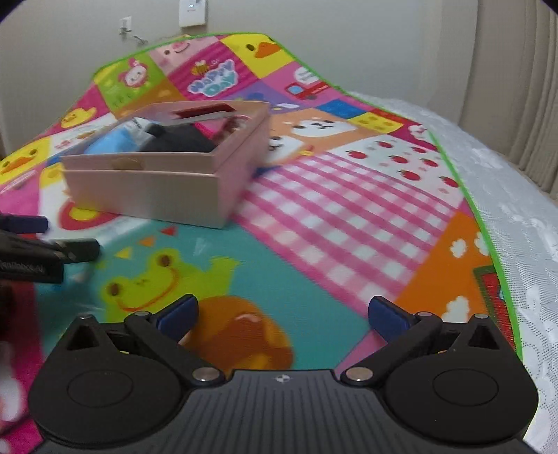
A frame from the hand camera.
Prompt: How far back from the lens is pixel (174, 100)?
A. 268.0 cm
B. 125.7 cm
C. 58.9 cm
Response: C.

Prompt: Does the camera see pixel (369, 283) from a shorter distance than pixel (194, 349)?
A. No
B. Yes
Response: A.

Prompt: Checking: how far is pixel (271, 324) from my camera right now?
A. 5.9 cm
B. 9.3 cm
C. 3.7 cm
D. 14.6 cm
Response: D.

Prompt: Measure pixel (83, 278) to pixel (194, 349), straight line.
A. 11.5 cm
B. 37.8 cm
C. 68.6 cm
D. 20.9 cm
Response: A.

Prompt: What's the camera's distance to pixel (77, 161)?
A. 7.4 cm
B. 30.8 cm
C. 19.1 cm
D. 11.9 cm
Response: C.

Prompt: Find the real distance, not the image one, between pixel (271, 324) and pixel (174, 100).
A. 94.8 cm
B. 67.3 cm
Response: B.

